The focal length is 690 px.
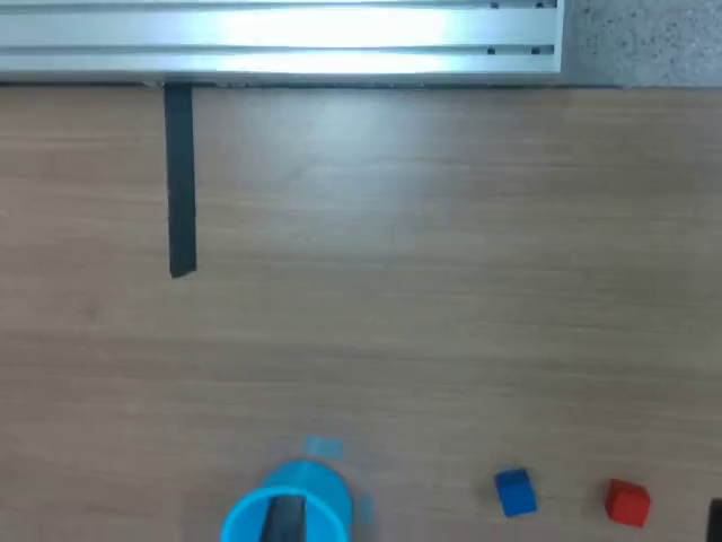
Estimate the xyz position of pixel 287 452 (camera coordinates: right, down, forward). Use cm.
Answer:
(-6.2, 15.3, 59.1)

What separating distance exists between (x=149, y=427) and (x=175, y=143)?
0.245 metres

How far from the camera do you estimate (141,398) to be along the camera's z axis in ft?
1.975

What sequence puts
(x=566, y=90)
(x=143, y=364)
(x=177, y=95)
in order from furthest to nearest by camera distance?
(x=143, y=364)
(x=177, y=95)
(x=566, y=90)

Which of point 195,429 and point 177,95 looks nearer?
point 177,95

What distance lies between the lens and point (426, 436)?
573 millimetres

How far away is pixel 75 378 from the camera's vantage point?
608mm

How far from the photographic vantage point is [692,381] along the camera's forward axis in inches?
21.21

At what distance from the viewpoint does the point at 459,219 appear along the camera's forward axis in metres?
0.545

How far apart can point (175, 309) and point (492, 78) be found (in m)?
0.317

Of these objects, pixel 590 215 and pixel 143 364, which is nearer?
pixel 590 215

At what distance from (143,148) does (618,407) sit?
43.6cm

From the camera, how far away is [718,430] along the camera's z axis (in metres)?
0.541

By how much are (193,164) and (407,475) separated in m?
0.314

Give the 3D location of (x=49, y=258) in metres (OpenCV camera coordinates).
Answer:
(-0.266, -0.013, 0.595)

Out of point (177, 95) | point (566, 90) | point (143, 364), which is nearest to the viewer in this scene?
point (566, 90)

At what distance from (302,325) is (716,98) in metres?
0.358

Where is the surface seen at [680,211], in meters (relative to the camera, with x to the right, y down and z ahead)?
(0.241, -0.046, 0.523)

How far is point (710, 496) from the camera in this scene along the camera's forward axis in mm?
549

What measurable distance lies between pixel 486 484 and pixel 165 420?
27.9cm

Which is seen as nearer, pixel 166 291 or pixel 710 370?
pixel 710 370

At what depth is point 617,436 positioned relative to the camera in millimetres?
552

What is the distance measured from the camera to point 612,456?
555 millimetres
